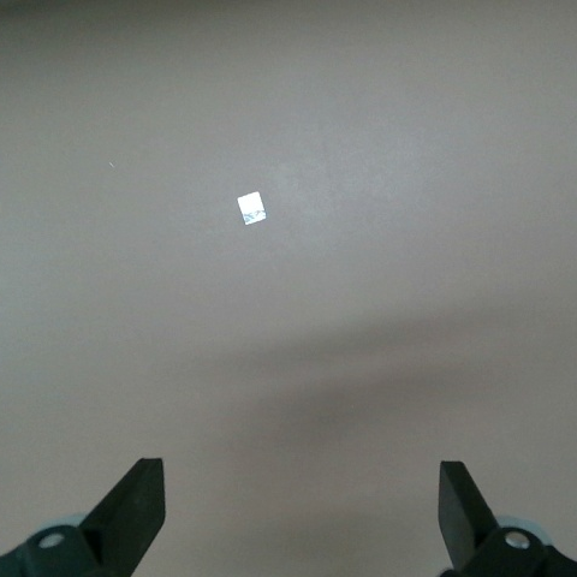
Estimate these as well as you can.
Q: For the next grasp on the small white scrap at (253, 210), shift left or shift right?
A: Left, that's it.
Q: Distance from the jaw tips to the small white scrap at (253, 210) along the approach axis (centimeters)?
A: 35.5 centimetres.
Q: you need to point at the small white scrap at (253, 210) - up or down in your camera picture?
A: Up.
